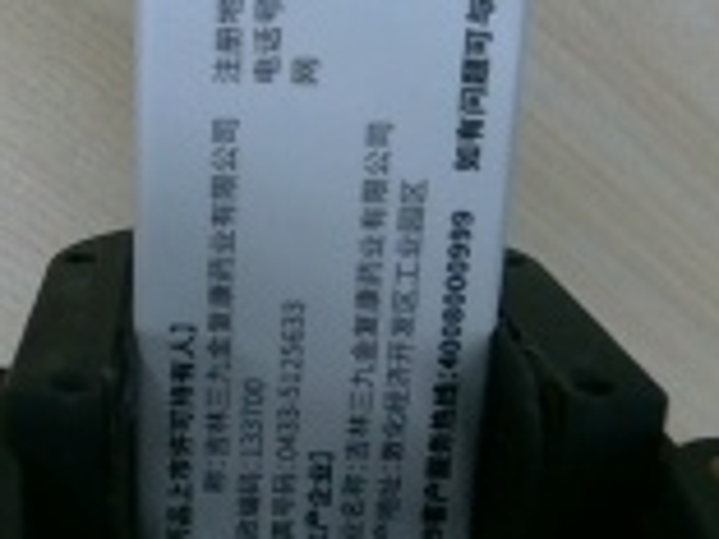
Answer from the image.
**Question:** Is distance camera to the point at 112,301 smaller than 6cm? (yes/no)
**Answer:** No.

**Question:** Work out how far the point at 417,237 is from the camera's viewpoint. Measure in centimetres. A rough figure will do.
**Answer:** I'd say 9cm.

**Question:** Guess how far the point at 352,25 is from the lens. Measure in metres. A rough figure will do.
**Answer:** I'd say 0.08m.

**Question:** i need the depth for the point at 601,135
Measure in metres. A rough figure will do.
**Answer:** 0.18m.

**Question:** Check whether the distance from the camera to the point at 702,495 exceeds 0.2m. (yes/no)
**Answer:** No.

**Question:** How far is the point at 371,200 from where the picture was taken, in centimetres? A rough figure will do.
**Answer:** Depth: 8cm.

